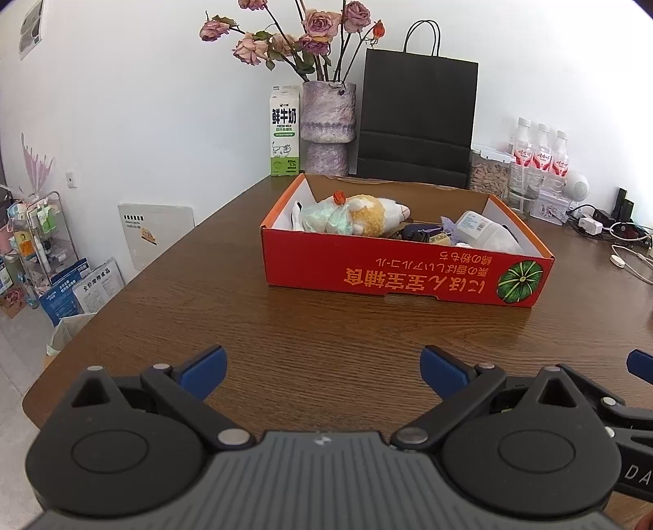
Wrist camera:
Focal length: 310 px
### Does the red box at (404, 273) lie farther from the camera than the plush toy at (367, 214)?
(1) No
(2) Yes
1

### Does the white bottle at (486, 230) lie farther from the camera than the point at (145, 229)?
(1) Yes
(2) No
2

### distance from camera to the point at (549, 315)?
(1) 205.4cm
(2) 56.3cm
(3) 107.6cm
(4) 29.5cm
4

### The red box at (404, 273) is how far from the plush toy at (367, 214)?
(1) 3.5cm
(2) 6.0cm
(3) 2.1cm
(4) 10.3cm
4

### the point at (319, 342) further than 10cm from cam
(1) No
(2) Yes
2

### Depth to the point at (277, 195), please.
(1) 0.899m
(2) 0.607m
2

